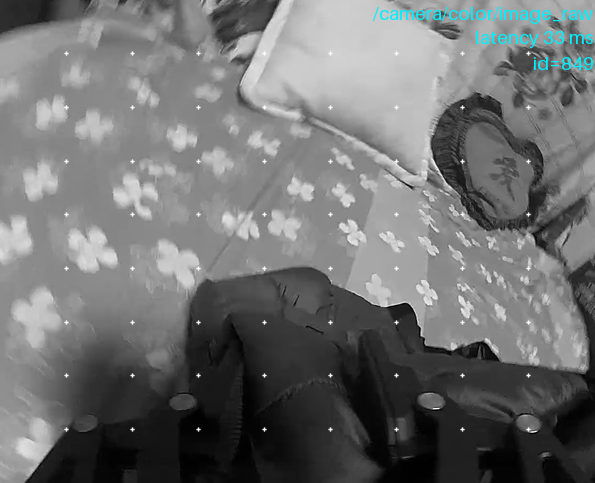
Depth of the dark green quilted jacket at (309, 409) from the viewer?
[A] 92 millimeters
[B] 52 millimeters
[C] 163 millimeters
A
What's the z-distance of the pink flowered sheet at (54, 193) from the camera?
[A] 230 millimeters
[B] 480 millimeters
A
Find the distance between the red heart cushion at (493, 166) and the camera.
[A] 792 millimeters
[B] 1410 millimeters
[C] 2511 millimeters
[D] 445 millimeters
A
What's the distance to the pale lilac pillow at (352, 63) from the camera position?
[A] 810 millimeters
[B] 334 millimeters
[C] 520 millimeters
C
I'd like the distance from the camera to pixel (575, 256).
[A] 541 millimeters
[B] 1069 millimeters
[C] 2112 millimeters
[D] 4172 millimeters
B
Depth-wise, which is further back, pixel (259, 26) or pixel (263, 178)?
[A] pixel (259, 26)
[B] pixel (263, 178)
A
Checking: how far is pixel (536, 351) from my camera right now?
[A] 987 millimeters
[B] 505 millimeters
B
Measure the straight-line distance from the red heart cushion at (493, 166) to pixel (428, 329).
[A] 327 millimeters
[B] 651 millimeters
B
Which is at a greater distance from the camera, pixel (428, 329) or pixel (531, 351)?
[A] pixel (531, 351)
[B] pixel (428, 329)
A
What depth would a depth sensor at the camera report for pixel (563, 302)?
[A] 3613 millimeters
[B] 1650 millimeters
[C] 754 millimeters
C
